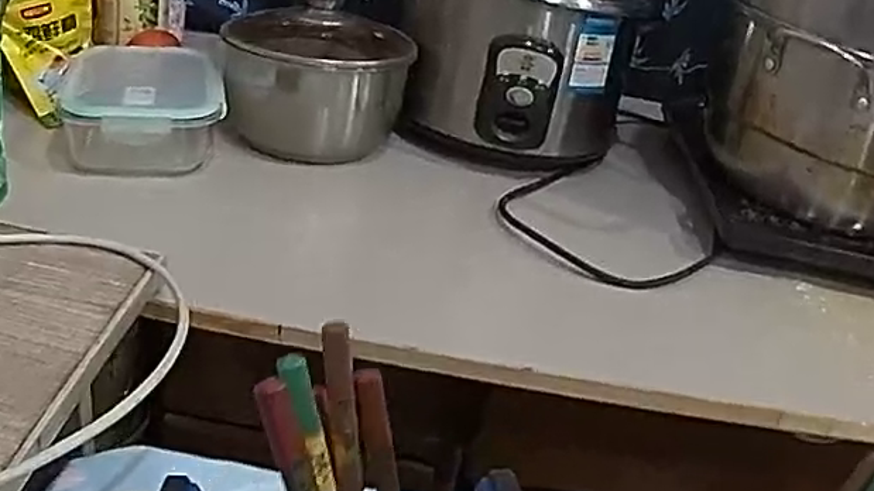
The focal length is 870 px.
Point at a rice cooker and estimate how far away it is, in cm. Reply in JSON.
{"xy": [525, 4], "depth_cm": 75.4}
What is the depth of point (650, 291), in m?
0.68
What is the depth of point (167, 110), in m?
0.72
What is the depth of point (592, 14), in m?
0.76
